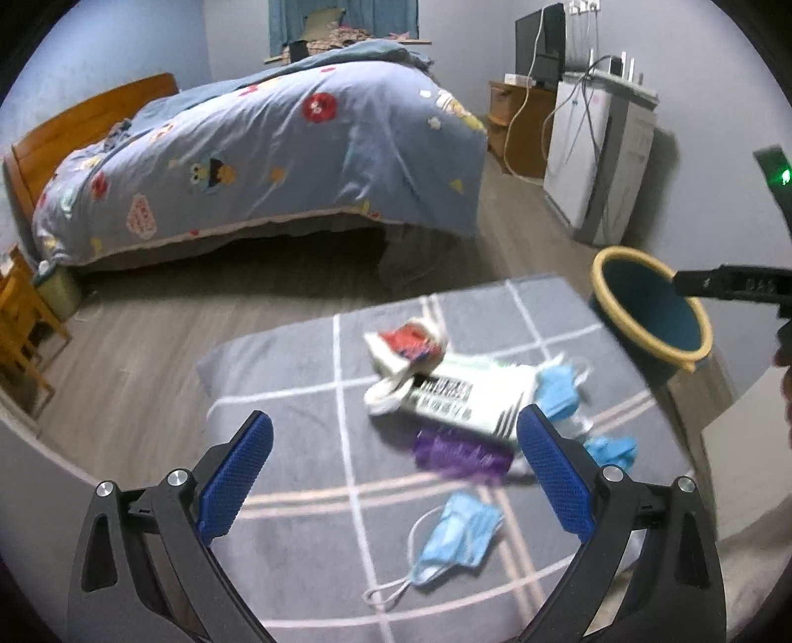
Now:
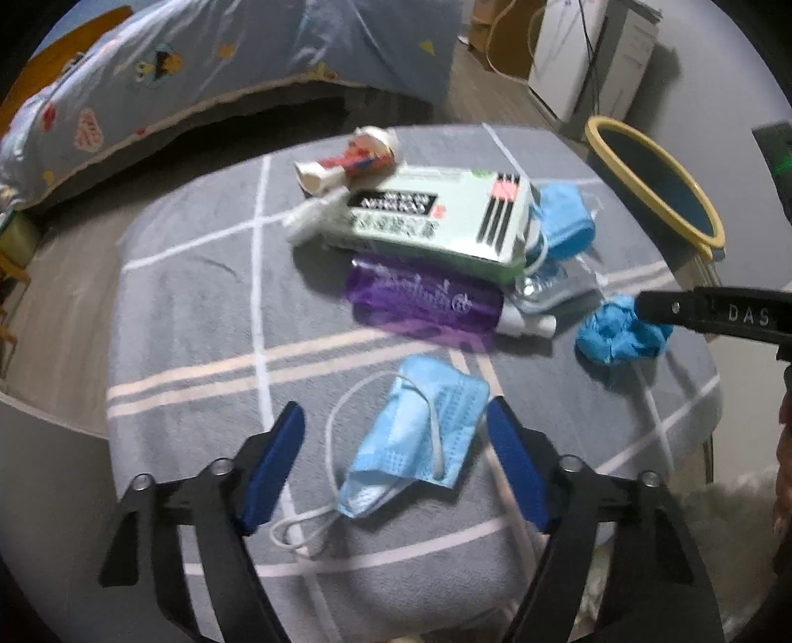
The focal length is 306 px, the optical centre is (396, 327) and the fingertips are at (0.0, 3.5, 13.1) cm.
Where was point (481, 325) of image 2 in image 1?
[498, 472]
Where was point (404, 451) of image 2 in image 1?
[451, 548]
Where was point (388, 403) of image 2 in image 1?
[441, 521]
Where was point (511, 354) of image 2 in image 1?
[518, 486]
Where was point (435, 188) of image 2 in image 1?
[471, 376]
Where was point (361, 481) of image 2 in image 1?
[425, 565]
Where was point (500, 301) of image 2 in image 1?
[511, 457]
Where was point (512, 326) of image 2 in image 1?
[518, 471]
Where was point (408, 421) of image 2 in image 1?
[454, 531]
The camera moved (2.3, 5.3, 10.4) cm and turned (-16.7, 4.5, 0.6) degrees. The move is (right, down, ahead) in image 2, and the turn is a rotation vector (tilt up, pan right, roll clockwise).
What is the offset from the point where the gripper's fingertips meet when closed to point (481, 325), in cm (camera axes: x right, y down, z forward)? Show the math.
In image 1: (498, 472)
Lens distortion: too large to triangulate
Depth ≈ 16.5 cm
Right of the camera = (x - centre x) · depth / focal length = (481 - 396) · 16.5 / 306 = 4.6 cm
Down from the camera = (y - centre y) · depth / focal length = (325 - 327) · 16.5 / 306 = -0.1 cm
Offset = (right, down, depth) - fingertips = (4.6, -0.1, 16.5) - (0.0, 3.5, 13.1) = (4.6, -3.6, 3.4) cm
If I closed now, would that point be between the fingertips? no
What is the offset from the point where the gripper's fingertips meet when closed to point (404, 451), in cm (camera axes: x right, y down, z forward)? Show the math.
In image 1: (451, 548)
Lens distortion: too large to triangulate
Depth ≈ 12.1 cm
Right of the camera ≈ 0.3 cm
Down from the camera ≈ 5.3 cm
Offset = (right, down, depth) - fingertips = (0.3, 5.3, 12.1) - (0.0, 3.5, 13.1) = (0.3, 1.8, -1.0) cm
If I closed now, would that point be between the fingertips? maybe
